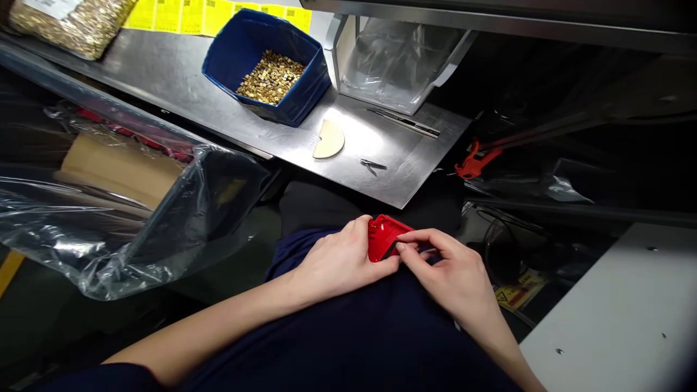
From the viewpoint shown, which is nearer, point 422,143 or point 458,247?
point 458,247

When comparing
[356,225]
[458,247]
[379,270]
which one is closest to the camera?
[458,247]

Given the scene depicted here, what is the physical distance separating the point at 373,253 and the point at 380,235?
4.0 centimetres

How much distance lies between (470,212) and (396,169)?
0.821 metres

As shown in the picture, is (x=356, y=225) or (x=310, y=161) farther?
(x=310, y=161)

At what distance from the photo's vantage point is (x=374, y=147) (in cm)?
36.7

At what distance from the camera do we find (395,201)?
0.373 m

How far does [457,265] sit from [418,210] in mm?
265

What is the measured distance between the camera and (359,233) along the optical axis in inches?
9.33

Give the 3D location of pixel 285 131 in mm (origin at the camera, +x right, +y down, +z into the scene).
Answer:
(-147, -178, 360)

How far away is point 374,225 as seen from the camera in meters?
0.306

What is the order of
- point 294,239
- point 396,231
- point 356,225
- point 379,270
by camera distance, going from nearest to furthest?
point 379,270, point 356,225, point 396,231, point 294,239

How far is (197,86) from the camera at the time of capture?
356mm

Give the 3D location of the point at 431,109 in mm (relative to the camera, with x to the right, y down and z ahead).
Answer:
(156, -235, 356)

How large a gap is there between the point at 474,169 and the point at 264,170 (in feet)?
1.709

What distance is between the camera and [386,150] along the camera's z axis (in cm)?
36.6

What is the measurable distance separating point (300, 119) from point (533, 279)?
1617mm

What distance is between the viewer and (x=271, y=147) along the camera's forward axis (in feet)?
1.196

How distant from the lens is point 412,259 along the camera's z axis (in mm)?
213

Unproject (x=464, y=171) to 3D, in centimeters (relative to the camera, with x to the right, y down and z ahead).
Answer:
(27.3, -8.1, 43.3)

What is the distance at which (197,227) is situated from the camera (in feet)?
0.989

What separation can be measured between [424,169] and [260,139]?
356 mm

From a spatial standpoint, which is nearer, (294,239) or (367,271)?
(367,271)
